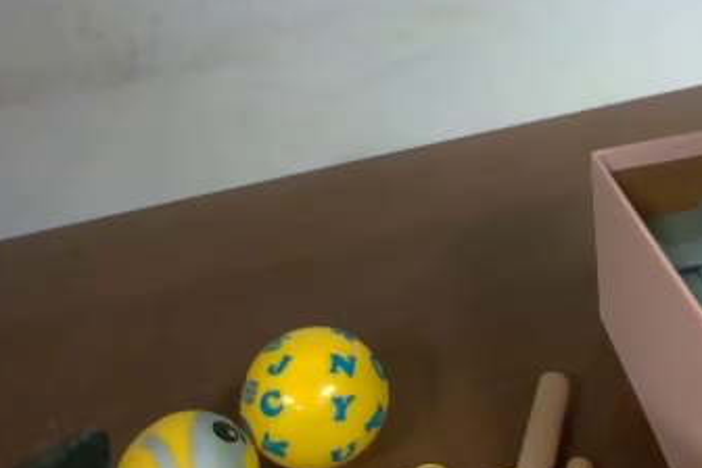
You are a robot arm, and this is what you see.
Operator: The wooden handle at (552, 395) stays where it is. Does the ball at (314, 387) need to be moved left or right to reach it?
Robot: Right
Operator: Would a 4 inches gap between the fingers be too small for the ball at (314, 387)? Answer yes or no.
Robot: No
